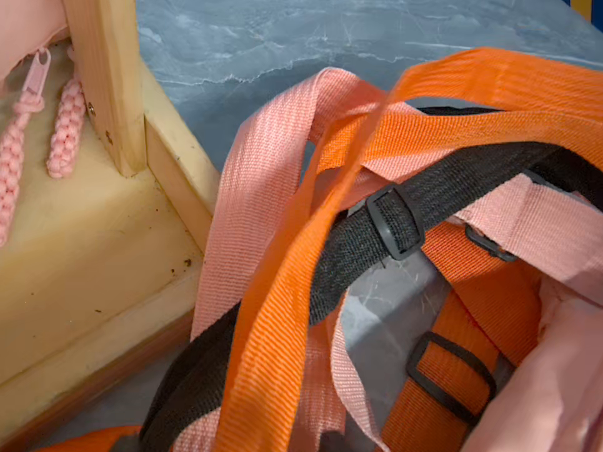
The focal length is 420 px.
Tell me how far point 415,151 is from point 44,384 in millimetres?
187

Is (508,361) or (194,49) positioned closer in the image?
(508,361)

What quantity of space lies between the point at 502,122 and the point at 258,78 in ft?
0.55

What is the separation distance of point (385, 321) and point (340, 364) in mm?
70

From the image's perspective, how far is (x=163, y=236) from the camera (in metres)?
0.23

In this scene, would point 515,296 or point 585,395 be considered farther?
point 515,296

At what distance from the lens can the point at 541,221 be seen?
0.23 m

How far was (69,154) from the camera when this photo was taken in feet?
0.73

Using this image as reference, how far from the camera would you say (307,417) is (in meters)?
0.19

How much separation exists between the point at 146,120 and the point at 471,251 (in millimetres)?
195

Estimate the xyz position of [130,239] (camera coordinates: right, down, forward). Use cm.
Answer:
(-9.7, 0.7, 22.4)

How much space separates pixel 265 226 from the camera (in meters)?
0.17

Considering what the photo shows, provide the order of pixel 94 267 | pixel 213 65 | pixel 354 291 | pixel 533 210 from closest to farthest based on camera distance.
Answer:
pixel 94 267 < pixel 533 210 < pixel 354 291 < pixel 213 65

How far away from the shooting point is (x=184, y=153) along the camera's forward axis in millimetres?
203

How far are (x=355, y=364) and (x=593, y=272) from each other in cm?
12.6

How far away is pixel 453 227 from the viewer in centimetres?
25.8

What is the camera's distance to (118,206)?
0.23 metres

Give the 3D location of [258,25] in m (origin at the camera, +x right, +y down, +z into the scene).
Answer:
(-0.037, -0.151, 0.333)

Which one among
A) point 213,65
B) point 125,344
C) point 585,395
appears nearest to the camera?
point 125,344

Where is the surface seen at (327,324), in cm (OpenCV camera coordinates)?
(1.0, 4.1, 19.2)

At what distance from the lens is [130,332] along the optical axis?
0.523ft

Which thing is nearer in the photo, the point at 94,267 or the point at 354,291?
the point at 94,267

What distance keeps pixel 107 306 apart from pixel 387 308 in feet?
0.52
